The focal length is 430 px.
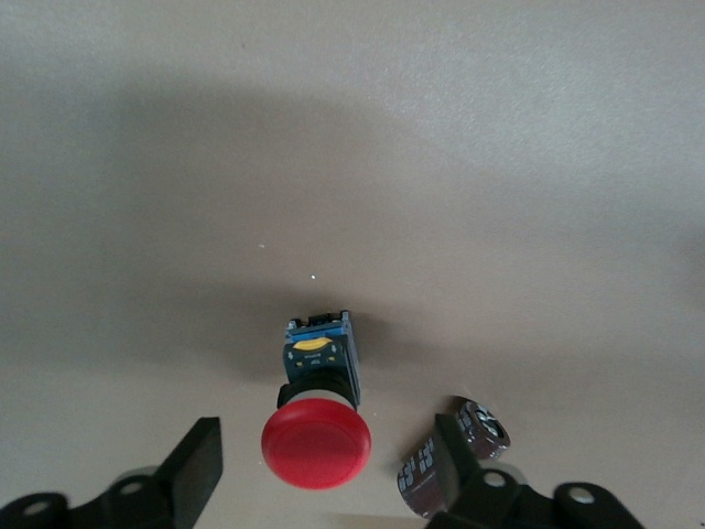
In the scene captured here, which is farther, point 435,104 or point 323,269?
point 323,269

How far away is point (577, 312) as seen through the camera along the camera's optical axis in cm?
21.7

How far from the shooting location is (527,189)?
0.636 ft

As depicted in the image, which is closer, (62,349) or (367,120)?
(367,120)

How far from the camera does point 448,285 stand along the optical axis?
0.209 meters

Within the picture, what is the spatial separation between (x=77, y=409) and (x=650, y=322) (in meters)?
0.306

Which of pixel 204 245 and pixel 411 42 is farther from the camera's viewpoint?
pixel 204 245

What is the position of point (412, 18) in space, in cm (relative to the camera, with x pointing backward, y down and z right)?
(-16.8, -10.0, 2.2)

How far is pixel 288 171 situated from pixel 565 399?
0.192 m

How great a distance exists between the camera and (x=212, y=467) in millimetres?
144

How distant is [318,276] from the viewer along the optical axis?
205mm

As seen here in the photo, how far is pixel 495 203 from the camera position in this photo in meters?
0.196

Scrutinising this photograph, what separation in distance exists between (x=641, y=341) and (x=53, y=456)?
12.91 inches

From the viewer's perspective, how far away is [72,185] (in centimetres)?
18.7

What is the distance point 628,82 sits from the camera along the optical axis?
17.9 centimetres

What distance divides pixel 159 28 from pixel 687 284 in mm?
270

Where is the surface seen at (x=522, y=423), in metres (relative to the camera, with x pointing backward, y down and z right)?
(-0.240, 0.087, 0.094)

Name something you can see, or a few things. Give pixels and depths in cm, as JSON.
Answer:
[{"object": "red button", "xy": [315, 442], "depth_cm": 14.5}]
